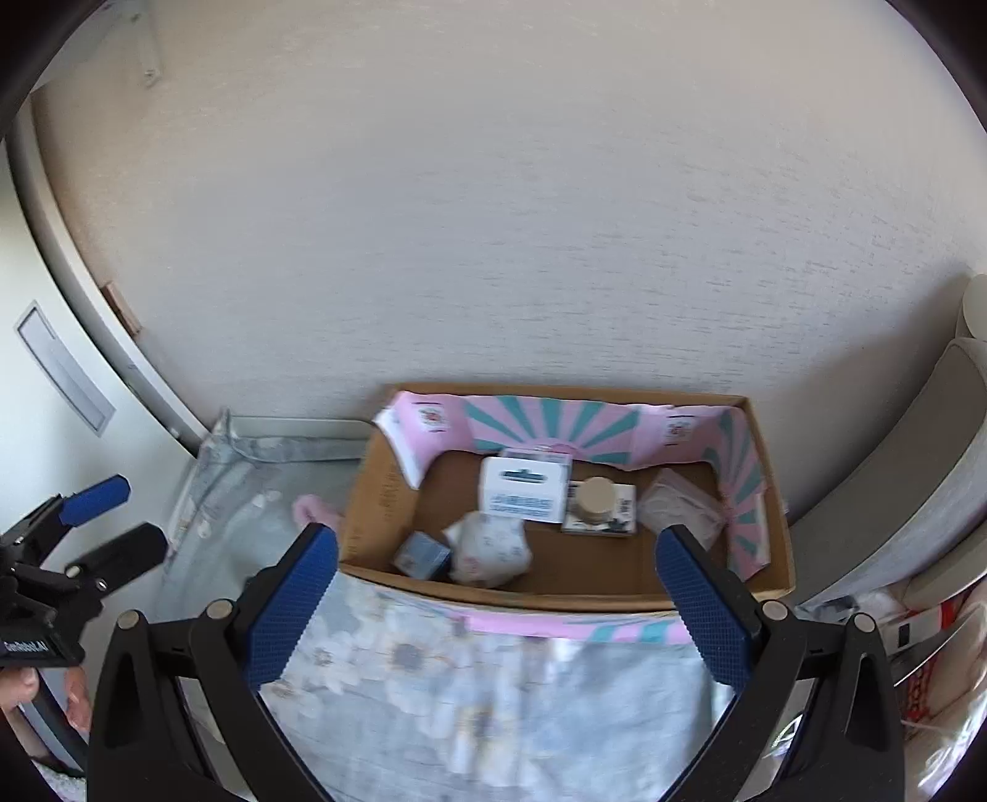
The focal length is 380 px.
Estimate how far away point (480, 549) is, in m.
0.283
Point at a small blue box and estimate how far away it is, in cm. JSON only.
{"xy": [421, 554], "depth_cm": 29.5}
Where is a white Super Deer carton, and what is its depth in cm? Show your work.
Position in the image: (525, 491)
Opposite edges: (479, 479), (568, 490)
Size in pixels = sqrt((568 - 479)^2 + (490 - 479)^2) = 90 px
Physical size ≈ 6.7 cm
Depth = focal length * physical size / size in pixels = 380 * 6.7 / 90 = 28.3 cm
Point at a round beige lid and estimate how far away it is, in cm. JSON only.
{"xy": [597, 495], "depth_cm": 28.7}
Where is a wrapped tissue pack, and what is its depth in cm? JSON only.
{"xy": [491, 549], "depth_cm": 28.3}
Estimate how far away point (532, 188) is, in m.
0.201
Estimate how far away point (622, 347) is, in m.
0.274
